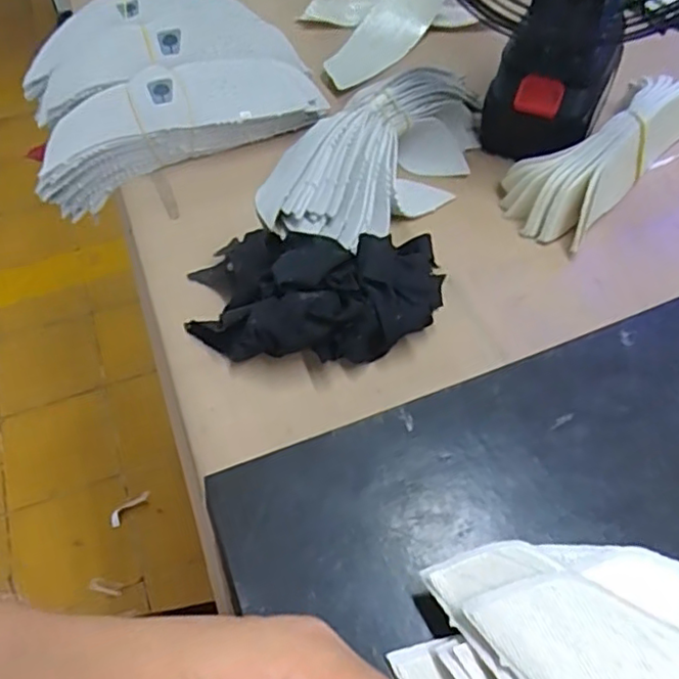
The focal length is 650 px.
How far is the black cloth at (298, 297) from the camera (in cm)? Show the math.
Edges: (188, 277), (443, 284)
Actual size ≈ 14.9 cm
Size in the image = √((443 − 188)² + (284 − 277)²) = 255 px
Depth = focal length × actual size / size in the image = 650 × 14.9 / 255 = 38.0 cm
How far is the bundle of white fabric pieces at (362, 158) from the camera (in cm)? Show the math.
Edges: (425, 66), (304, 233)
Actual size ≈ 14.3 cm
Size in the image = √((425 − 304)² + (233 − 66)²) = 206 px
Depth = focal length × actual size / size in the image = 650 × 14.3 / 206 = 45.1 cm
